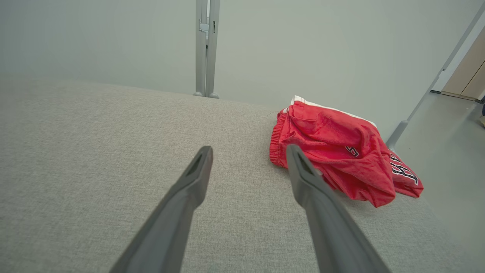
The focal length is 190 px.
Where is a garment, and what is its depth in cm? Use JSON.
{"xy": [337, 151], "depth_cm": 22.9}
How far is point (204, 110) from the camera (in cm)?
36.7
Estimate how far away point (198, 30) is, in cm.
62.8
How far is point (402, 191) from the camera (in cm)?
27.7
